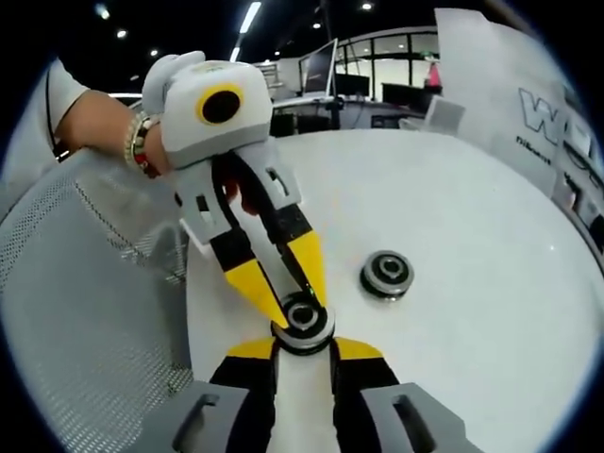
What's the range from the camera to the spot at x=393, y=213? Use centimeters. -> It's 23 centimeters away.
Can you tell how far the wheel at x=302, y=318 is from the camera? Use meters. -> I'd say 0.12 meters.
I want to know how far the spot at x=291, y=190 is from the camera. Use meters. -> Roughly 0.13 meters.
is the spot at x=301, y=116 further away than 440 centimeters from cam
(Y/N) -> N.
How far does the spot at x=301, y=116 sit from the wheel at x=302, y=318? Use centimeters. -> It comes to 332 centimeters.
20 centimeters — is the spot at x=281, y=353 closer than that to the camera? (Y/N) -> Y.
